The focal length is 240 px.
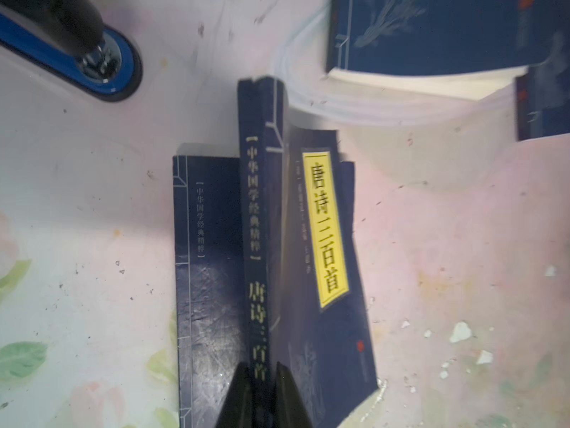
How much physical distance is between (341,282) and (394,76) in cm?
14.2

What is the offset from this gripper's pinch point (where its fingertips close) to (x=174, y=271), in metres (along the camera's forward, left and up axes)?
(0.076, 0.072, 0.016)

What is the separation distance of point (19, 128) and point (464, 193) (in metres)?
0.335

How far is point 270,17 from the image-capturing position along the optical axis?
180 millimetres

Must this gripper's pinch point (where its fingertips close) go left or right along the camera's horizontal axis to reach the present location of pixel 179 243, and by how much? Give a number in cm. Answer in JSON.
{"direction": "left", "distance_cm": 6.4}

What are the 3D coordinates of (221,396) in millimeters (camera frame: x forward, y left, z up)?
(168, 48, -128)

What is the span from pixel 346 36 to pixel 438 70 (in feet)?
0.222

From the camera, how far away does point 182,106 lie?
0.548 feet

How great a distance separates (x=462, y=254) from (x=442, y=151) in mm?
83

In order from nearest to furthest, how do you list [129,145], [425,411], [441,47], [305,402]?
[305,402] < [129,145] < [441,47] < [425,411]

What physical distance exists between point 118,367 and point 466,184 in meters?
0.307

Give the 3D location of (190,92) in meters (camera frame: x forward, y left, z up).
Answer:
(0.168, 0.068, 0.079)

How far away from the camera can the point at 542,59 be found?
0.176 m

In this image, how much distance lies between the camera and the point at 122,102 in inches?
6.20

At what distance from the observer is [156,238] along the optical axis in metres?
0.164

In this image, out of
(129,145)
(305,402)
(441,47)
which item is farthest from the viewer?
(441,47)

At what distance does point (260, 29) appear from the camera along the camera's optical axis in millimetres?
178

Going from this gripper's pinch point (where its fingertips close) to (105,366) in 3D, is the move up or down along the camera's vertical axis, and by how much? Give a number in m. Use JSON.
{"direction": "down", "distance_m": 0.049}

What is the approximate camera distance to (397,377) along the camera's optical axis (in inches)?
8.27

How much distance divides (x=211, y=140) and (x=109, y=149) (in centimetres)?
7.0

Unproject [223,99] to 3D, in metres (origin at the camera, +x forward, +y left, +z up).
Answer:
(0.173, 0.045, 0.076)

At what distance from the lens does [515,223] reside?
0.759 feet

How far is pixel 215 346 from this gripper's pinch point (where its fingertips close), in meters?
0.094

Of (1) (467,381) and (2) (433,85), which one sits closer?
(2) (433,85)

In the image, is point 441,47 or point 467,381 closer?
point 441,47

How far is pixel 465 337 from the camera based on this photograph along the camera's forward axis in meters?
0.224
